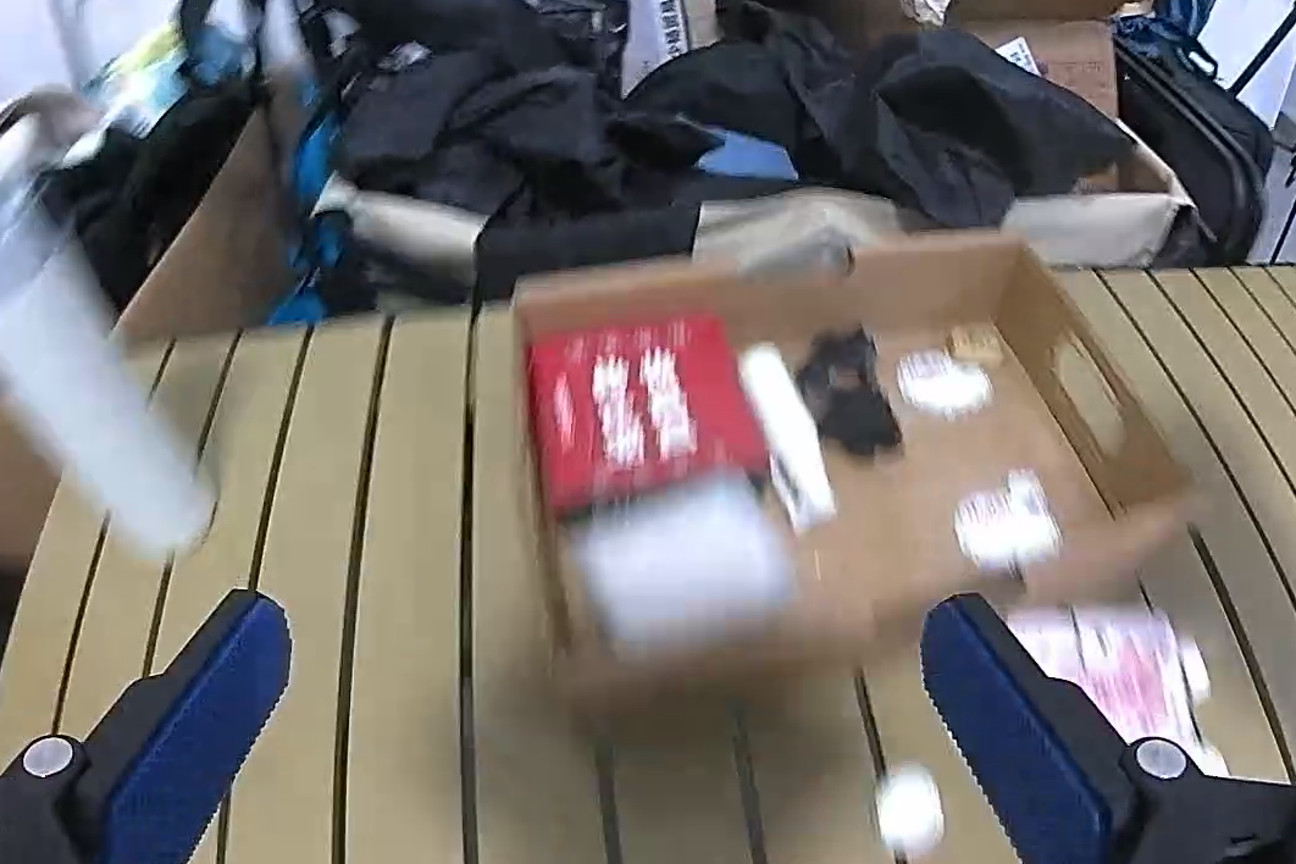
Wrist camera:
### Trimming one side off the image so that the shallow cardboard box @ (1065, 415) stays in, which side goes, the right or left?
Left.

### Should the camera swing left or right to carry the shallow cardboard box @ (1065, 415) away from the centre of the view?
Left.

